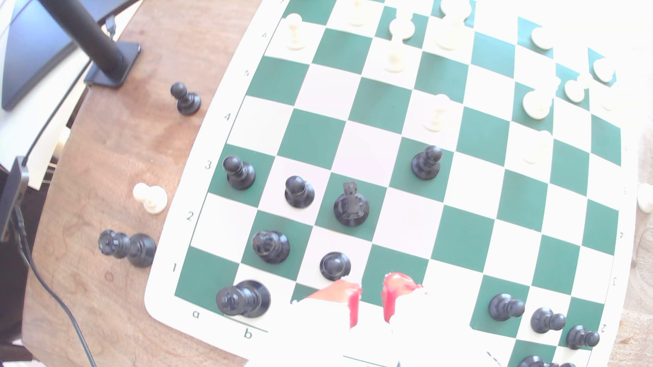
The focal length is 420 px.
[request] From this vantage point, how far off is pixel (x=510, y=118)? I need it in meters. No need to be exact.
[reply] Close to 0.26 m.
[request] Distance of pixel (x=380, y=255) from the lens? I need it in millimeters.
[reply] 248 mm.
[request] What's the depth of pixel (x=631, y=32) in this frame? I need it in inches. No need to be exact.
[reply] 11 in.
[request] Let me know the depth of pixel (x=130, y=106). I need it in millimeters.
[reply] About 261 mm.
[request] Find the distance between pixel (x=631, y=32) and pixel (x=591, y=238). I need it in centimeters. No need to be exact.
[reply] roughly 21 cm
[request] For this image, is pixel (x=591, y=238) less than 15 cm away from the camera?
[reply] No
